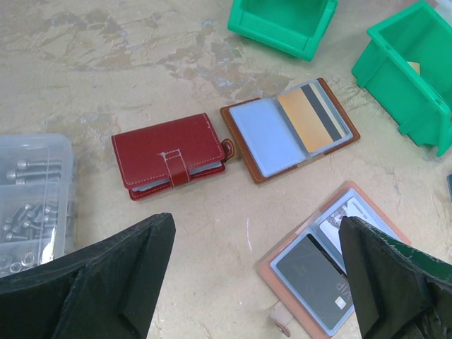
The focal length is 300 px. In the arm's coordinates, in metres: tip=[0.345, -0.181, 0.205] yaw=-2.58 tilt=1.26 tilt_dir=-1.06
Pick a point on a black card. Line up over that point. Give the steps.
Black card: at (308, 268)
Spot straight below the gripper: (233, 266)
Gap right in the picture ≈ 0.079 m
Gap up in the picture ≈ -0.001 m
Picture right, in the arm's axes = (cos(yaw), sin(yaw)) = (cos(-2.58), sin(-2.58)) = (-0.846, -0.533)
Picture up, in the arm's axes = (-sin(yaw), cos(yaw)) = (0.533, -0.846)
Move = gap right × picture right + gap up × picture up = 0.079 × (-0.846, -0.533) + (-0.001) × (0.533, -0.846) = (-0.067, -0.041) m
Goal = tip + move = (0.345, -0.181) + (-0.067, -0.041) = (0.278, -0.222) m
Distance to move = √((-0.067)² + (-0.041)²) = 0.079 m
Lined up before moving (within 0.02 m)? 0.079 ≥ 0.02, so no
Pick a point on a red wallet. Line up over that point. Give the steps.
Red wallet: at (171, 153)
Spot straight below the gripper: (233, 266)
Gap right in the picture ≈ -0.072 m
Gap up in the picture ≈ 0.105 m
Picture right, in the arm's axes = (cos(yaw), sin(yaw)) = (cos(-2.58), sin(-2.58)) = (-0.846, -0.533)
Picture up, in the arm's axes = (-sin(yaw), cos(yaw)) = (0.533, -0.846)
Move = gap right × picture right + gap up × picture up = -0.072 × (-0.846, -0.533) + 0.105 × (0.533, -0.846) = (0.117, -0.050) m
Goal = tip + move = (0.345, -0.181) + (0.117, -0.050) = (0.462, -0.231) m
Distance to move = √(0.117² + (-0.050)²) = 0.127 m
Lined up before moving (within 0.02 m)? 0.127 ≥ 0.02, so no
